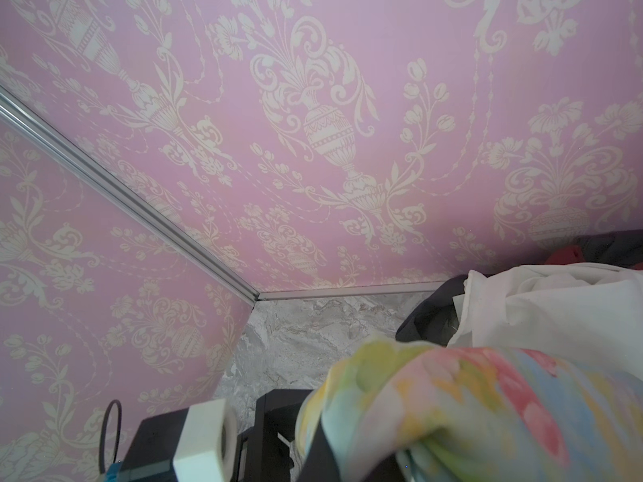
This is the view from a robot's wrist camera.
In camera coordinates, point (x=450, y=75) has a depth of 30.1 cm.
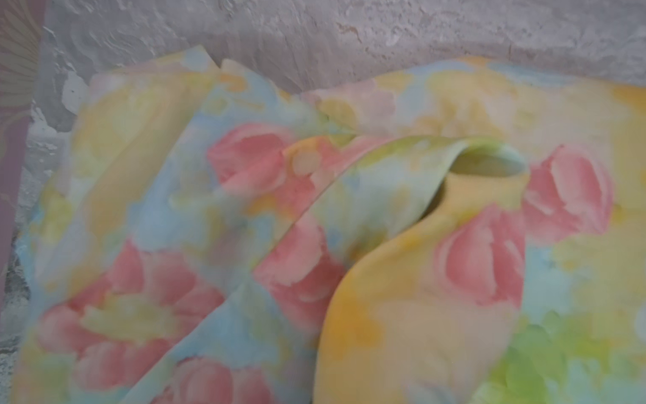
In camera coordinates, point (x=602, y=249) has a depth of 8.5 cm.
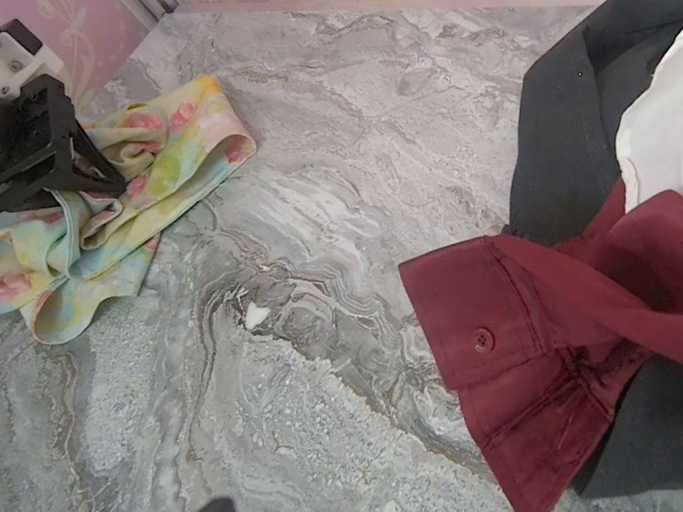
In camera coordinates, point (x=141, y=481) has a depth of 43.3 cm.
